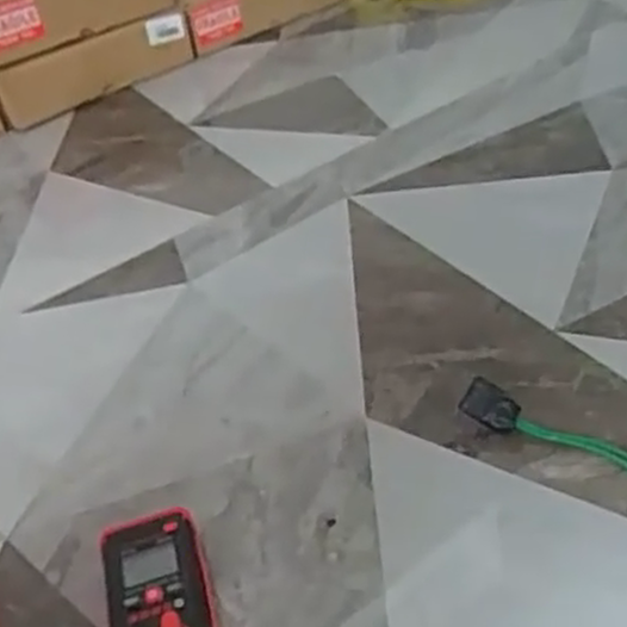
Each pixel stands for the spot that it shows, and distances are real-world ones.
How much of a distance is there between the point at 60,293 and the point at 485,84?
0.581 meters

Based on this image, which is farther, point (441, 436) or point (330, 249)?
point (330, 249)

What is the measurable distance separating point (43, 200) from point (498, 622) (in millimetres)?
722

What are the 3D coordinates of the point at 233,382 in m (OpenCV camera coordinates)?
(-0.064, 0.055, 0.726)

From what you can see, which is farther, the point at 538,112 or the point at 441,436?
the point at 538,112

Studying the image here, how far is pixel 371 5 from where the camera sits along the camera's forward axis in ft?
4.918

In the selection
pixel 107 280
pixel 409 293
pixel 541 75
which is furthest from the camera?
pixel 541 75

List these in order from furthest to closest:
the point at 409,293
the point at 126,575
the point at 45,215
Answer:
the point at 45,215, the point at 409,293, the point at 126,575

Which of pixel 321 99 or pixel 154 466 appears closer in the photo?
pixel 154 466

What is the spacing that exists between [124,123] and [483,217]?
531 millimetres

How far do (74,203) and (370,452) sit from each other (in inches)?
20.93

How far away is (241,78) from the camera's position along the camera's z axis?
4.345 feet

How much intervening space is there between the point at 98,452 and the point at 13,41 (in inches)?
26.74

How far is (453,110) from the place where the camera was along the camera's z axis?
1.077 m

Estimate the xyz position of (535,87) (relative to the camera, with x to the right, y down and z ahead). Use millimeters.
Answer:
(278, -282, 1116)

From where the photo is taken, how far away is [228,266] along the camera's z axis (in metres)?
0.868

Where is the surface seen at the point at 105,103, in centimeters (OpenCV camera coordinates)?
(-27.6, -28.0, 125.4)

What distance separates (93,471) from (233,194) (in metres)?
0.404

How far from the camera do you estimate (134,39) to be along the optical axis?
50.51 inches

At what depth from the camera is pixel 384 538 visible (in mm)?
569

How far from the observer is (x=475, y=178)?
94.2cm

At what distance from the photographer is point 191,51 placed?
1.327 m

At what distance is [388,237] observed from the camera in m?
0.877
